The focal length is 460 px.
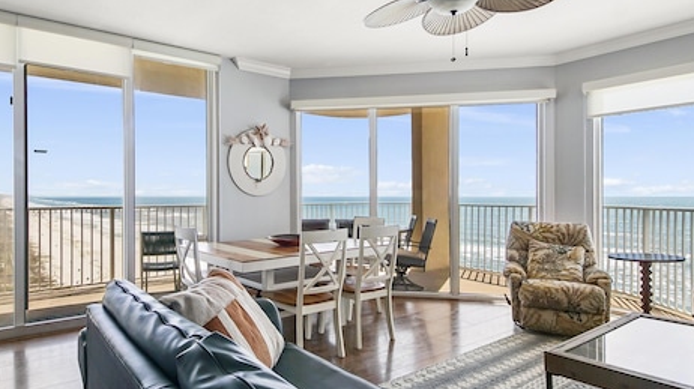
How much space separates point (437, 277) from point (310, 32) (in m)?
2.92

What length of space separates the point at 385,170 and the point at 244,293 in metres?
3.54

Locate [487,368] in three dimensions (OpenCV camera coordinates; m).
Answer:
(0.88, 1.11, 3.07)

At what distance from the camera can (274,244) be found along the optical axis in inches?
155

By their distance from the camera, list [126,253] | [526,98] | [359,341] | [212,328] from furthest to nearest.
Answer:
[526,98] → [126,253] → [359,341] → [212,328]

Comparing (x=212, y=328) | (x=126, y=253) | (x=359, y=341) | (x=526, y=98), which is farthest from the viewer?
(x=526, y=98)

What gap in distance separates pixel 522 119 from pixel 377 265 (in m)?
2.65

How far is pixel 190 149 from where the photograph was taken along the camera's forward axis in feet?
15.3

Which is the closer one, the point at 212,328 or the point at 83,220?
the point at 212,328

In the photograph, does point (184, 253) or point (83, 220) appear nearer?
point (184, 253)

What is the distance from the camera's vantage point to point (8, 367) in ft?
9.13

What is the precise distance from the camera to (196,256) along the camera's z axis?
3.22m

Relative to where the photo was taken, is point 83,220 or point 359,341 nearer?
point 359,341

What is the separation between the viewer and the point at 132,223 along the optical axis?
3.97 meters

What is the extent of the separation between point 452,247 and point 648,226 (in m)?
1.81

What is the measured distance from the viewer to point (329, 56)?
4696 millimetres

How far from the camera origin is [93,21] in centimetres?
347

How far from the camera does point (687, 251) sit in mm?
4524

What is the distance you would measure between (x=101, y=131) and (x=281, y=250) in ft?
6.85

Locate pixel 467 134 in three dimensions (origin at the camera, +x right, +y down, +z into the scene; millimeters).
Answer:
(1281, -654, 5118)

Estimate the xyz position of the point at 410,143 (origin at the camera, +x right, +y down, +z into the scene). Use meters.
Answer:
(0.69, -0.58, 5.23)

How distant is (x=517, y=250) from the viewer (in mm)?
4320

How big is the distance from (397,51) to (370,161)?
48.8 inches
